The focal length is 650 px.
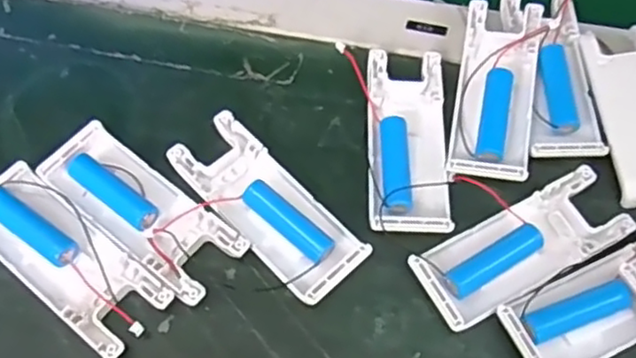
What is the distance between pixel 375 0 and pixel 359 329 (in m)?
0.191

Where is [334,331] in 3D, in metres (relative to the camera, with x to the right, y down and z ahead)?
(0.007, 0.069, 0.294)

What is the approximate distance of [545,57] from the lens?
1.154 ft

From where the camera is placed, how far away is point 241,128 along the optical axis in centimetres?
33.3

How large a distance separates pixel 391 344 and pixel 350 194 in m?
0.075

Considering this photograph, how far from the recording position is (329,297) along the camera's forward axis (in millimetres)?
300

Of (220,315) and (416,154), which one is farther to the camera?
(416,154)

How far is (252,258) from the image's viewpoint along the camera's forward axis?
307 millimetres

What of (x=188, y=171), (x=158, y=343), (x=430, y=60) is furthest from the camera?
(x=430, y=60)

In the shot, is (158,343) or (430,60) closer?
(158,343)

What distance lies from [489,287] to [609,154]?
0.098m

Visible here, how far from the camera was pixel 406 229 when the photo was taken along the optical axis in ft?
1.020

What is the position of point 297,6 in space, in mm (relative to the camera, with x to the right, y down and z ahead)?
(-12, -100, 379)

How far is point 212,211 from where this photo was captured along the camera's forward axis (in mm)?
312

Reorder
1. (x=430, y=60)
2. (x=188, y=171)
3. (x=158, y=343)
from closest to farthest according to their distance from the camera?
1. (x=158, y=343)
2. (x=188, y=171)
3. (x=430, y=60)

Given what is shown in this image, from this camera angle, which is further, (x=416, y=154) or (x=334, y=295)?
(x=416, y=154)

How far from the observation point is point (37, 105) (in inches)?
13.50

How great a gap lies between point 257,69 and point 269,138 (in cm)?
4.9

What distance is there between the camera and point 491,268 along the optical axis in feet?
0.985

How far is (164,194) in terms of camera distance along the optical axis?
320mm

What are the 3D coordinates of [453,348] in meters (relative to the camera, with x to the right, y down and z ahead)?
(0.061, 0.076, 0.294)

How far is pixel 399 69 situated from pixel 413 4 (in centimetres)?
4.9

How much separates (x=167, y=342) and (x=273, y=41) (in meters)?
0.174
